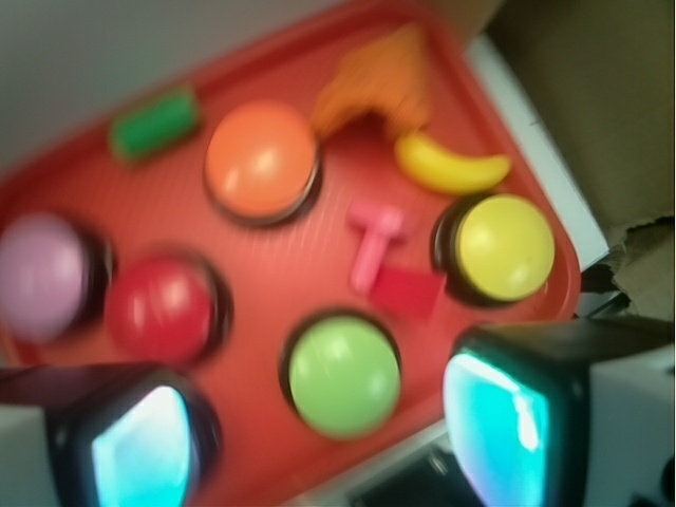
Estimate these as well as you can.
Question: Report the depth value at point x=195, y=51.
a) 17.0 in
b) 10.0 in
Answer: b) 10.0 in

Question: Point x=379, y=391 is how far from the camera?
a) 8.7 in
b) 14.8 in
Answer: a) 8.7 in

Question: Depth of point x=167, y=270 from the viewer?
a) 5.7 in
b) 8.7 in
Answer: b) 8.7 in

Question: whats closer to the camera point x=365, y=200 or point x=394, y=353
a) point x=365, y=200
b) point x=394, y=353
Answer: b) point x=394, y=353

Question: I'd like the distance from the camera to point x=98, y=250.
a) 9.4 in
b) 15.0 in
c) 24.2 in
d) 38.8 in
Answer: a) 9.4 in

Question: Find the distance between point x=277, y=83 and the camera.
a) 10.8 in
b) 23.0 in
Answer: a) 10.8 in

Question: Roughly how far is point x=98, y=250 from point x=365, y=200 in the actual scene?
a) 7.7 in
b) 3.7 in
Answer: a) 7.7 in

